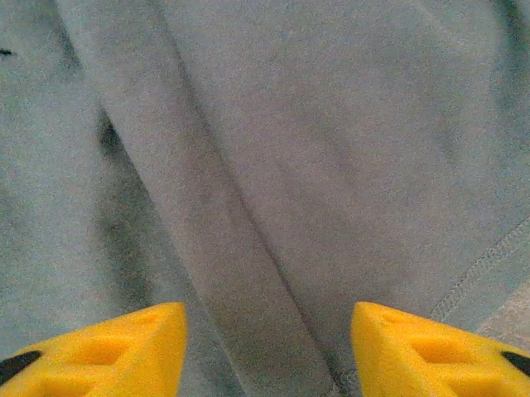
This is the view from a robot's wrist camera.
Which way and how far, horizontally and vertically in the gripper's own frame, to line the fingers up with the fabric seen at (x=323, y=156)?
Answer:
right 19 millimeters, up 35 millimeters
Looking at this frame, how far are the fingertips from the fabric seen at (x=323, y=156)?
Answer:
57 millimeters
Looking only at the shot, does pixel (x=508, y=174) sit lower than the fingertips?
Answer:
no
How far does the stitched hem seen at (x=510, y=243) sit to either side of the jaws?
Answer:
right 95 millimeters
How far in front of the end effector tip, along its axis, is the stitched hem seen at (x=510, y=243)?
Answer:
37 millimeters
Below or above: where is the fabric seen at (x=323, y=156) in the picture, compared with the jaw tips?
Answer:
above
